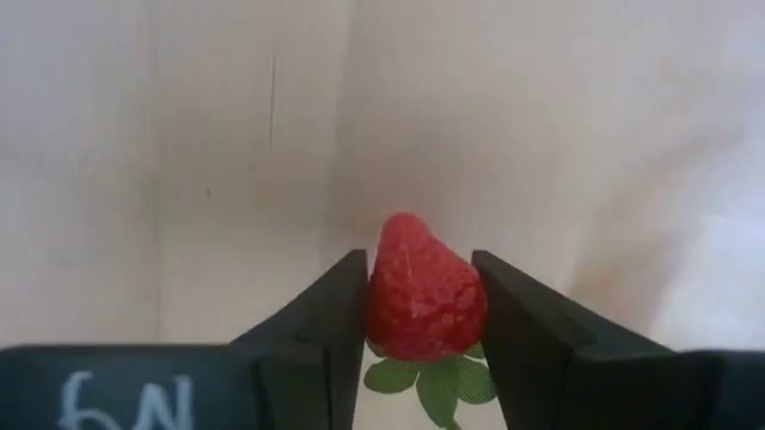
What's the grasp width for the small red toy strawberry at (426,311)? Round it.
3 cm.

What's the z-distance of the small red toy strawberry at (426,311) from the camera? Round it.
8 cm.

